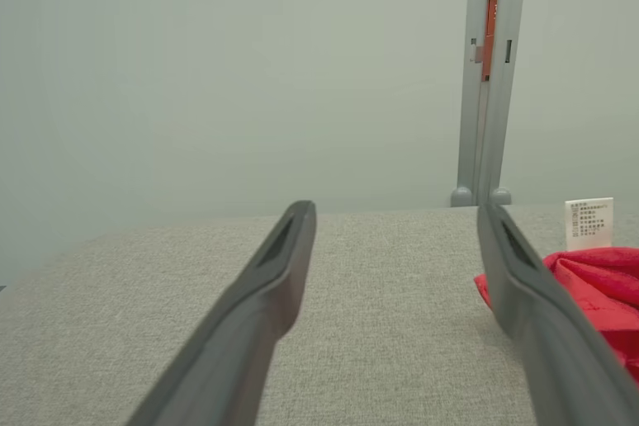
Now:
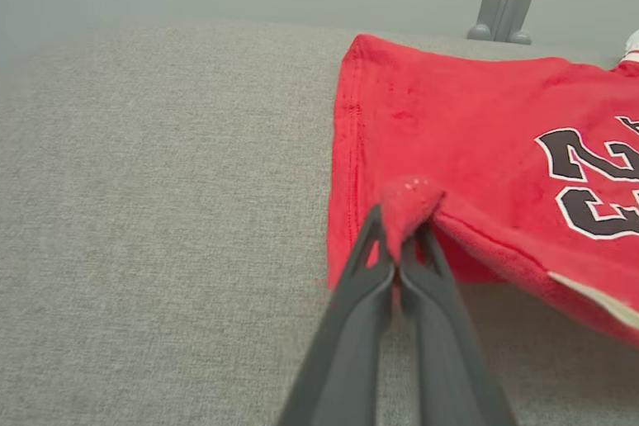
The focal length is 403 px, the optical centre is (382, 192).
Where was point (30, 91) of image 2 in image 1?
[24, 311]
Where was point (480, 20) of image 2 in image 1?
[459, 183]
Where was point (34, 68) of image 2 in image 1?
[33, 286]
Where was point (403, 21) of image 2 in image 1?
[388, 194]
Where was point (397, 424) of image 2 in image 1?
out of view
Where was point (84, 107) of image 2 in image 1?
[73, 324]
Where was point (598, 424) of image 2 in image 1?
out of view
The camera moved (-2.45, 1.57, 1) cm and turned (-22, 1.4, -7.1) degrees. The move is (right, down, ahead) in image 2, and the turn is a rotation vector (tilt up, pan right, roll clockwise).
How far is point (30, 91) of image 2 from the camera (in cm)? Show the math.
In image 1: (24, 311)
Lens distortion: too large to triangulate
Estimated depth ≈ 30.2 cm
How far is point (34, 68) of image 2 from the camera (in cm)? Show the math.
In image 1: (33, 286)
Lens distortion: too large to triangulate
Estimated depth ≈ 32.6 cm
